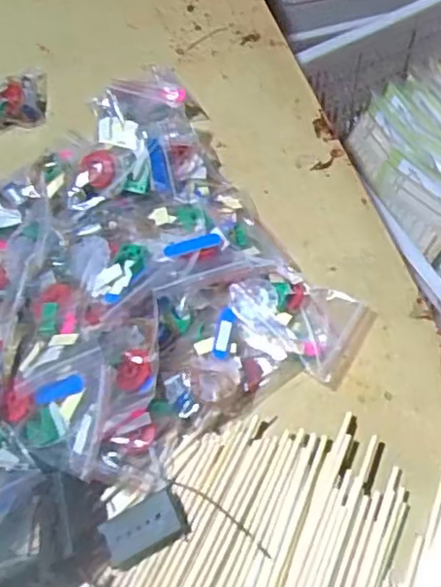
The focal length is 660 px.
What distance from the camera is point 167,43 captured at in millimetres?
715

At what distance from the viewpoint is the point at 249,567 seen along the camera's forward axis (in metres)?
0.49

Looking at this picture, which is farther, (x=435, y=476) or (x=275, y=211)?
(x=275, y=211)

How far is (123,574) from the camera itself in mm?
503

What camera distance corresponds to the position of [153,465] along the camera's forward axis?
0.53 metres

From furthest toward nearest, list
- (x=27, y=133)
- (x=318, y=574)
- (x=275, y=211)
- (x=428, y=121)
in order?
(x=428, y=121)
(x=27, y=133)
(x=275, y=211)
(x=318, y=574)

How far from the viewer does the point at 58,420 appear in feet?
1.67

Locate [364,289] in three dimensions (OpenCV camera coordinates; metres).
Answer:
(0.130, -0.004, 0.585)

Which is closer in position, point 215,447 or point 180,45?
point 215,447

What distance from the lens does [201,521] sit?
50.5 centimetres

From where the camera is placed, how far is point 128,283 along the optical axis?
1.778 feet

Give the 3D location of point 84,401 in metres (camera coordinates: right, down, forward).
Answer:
(-0.099, 0.078, 0.497)

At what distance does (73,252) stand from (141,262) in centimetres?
6.6

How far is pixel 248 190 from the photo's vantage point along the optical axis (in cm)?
62.8

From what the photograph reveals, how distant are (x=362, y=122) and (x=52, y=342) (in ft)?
2.13

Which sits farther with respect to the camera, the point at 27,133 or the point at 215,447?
the point at 27,133

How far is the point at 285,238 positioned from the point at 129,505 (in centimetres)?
26.0

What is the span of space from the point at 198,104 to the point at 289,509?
40.4cm

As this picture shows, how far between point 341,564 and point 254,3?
0.58 metres

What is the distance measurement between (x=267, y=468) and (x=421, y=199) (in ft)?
1.73

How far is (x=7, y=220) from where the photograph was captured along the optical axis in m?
0.61

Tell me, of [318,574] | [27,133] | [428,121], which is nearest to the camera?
[318,574]

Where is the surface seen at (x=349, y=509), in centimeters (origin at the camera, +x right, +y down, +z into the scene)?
(9.7, 16.1, 50.2)
